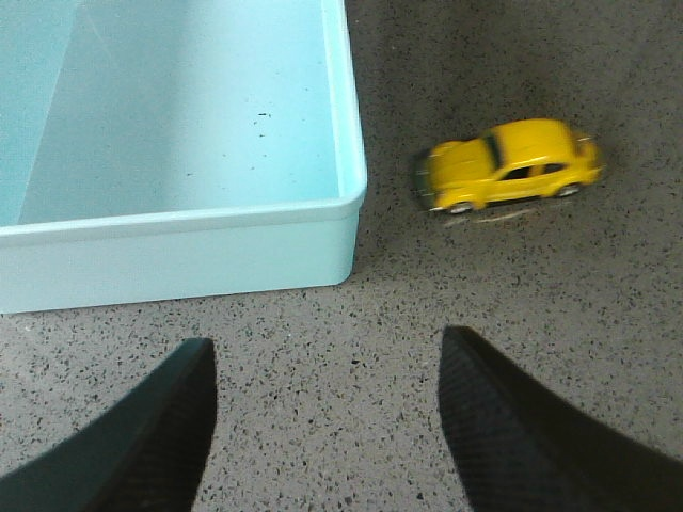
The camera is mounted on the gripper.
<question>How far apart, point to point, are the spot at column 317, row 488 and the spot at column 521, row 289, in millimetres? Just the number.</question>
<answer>158</answer>
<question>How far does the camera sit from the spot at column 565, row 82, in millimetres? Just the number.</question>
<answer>392</answer>
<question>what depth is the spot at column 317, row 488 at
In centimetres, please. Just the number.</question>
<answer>26.1</answer>
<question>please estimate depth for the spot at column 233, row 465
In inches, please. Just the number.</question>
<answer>10.6</answer>
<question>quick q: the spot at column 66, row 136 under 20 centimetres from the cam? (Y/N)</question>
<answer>N</answer>
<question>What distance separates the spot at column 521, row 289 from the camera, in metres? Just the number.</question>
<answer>0.310</answer>
